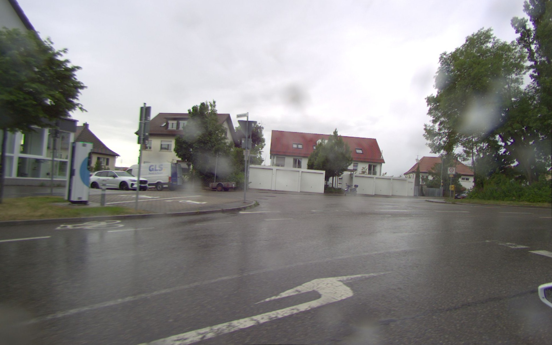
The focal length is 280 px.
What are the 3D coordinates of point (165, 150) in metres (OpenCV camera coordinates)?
(-15.29, -3.18, 38.44)

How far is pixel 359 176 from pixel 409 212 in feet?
91.4

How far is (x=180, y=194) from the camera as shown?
42.3ft

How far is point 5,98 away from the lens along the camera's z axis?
6855 mm

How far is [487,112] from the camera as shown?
20.1 metres

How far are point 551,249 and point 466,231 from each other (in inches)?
67.5

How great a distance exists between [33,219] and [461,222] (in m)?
11.5

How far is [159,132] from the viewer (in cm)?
3810

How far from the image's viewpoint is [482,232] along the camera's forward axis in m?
7.20

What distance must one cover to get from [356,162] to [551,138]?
32.8 meters

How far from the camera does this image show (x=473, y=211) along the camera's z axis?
12.0m

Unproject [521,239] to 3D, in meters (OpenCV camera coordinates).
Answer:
(5.62, 1.45, 6.54)

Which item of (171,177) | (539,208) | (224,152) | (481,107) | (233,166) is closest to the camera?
(539,208)

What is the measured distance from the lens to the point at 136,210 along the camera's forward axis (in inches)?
314

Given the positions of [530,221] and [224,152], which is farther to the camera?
[224,152]

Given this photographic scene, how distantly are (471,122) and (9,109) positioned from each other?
24.8 m

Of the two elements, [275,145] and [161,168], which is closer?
[161,168]

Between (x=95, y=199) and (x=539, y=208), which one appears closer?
(x=95, y=199)

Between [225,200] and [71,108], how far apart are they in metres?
5.87

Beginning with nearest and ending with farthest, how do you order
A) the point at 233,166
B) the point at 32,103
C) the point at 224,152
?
1. the point at 32,103
2. the point at 224,152
3. the point at 233,166

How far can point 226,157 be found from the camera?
30.4 metres

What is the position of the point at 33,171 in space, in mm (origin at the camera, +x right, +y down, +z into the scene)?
(-12398, -148, 14365)

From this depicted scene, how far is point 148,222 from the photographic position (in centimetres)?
709
